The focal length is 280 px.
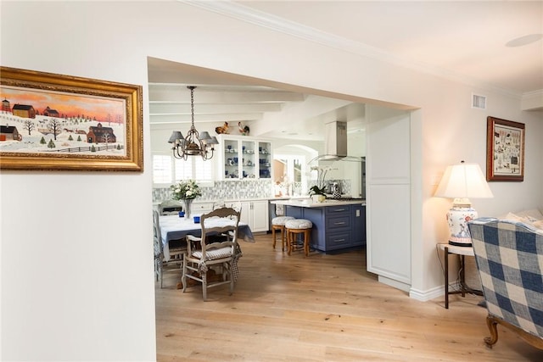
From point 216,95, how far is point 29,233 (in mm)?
3417

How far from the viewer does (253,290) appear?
134 inches

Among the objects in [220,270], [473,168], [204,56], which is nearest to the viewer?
[204,56]

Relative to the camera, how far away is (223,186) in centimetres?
697

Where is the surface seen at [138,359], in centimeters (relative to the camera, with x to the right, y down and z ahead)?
(-78, 105, 166)

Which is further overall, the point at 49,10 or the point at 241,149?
the point at 241,149

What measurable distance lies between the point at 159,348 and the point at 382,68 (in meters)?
3.12

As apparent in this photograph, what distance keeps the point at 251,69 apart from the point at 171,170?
4875 millimetres

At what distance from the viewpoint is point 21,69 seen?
53.9 inches

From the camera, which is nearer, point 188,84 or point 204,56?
point 204,56

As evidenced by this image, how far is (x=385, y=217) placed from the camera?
3.42m

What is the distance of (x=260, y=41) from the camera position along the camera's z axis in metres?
2.06

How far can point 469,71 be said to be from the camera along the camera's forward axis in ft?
10.4

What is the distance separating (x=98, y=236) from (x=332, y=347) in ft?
6.08

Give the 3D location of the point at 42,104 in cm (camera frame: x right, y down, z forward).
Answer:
(-115, -38, 142)

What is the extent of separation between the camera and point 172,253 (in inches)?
138

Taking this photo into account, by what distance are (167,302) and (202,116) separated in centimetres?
418

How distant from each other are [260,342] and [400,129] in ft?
8.60

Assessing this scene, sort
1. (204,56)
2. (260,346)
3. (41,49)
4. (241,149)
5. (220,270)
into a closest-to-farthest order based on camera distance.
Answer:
(41,49)
(204,56)
(260,346)
(220,270)
(241,149)

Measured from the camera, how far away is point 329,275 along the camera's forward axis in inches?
153

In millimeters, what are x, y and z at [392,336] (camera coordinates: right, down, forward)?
(997, 1287, 2332)

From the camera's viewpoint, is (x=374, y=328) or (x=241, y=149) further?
(x=241, y=149)

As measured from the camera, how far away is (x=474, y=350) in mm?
2141
